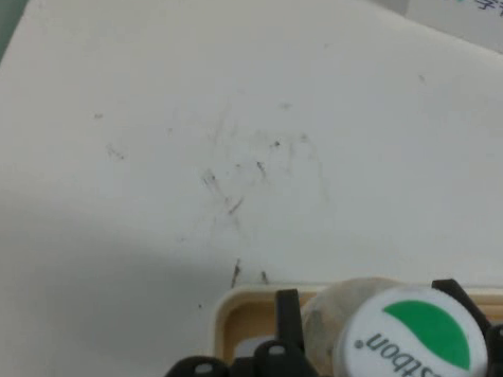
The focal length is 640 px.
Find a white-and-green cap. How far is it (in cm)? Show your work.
Pixel: (410, 353)
Edge pixels: (334, 354), (486, 351)
Apparent span = √((486 − 334)² + (354 − 351)²) = 152 px
True span ≈ 3.4 cm
Distance = focal length × true span ÷ apparent span = 640 × 3.4 ÷ 152 = 14.3 cm
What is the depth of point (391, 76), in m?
0.38
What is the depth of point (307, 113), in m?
0.38
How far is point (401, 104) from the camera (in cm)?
37.4
